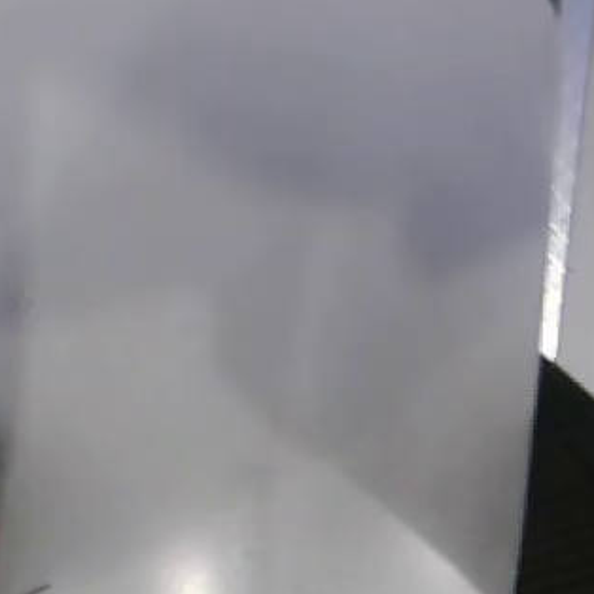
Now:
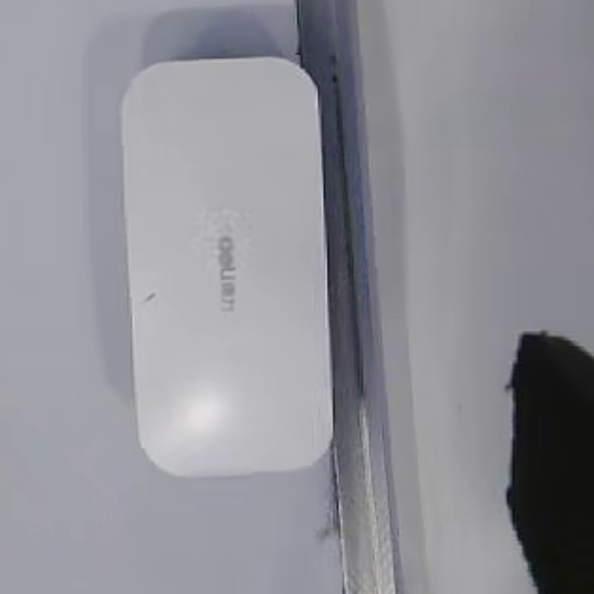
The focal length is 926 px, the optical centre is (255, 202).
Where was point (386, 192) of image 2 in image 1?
out of view
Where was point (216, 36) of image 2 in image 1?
out of view
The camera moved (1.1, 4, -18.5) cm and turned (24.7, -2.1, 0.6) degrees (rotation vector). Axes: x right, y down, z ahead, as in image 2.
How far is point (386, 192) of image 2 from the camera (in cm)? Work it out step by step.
Match in image 1: out of view, so can't triangulate
Depth by eye: about 31.1 cm
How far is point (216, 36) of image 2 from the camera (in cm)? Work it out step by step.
Match in image 1: out of view, so can't triangulate
Depth by eye: about 30.6 cm
